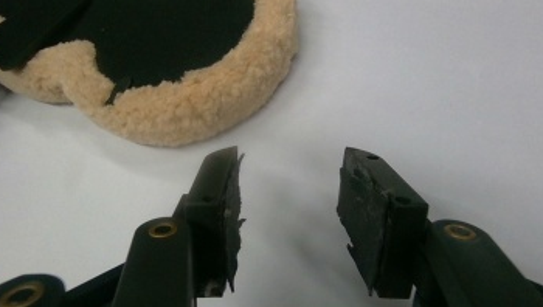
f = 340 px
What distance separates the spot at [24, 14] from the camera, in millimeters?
199 mm

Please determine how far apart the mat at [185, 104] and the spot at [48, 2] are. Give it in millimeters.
141 mm

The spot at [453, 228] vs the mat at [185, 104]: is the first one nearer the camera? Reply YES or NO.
YES

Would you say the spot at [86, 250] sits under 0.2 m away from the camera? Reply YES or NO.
YES

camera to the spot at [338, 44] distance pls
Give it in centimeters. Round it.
19 cm

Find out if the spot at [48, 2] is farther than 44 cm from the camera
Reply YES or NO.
NO

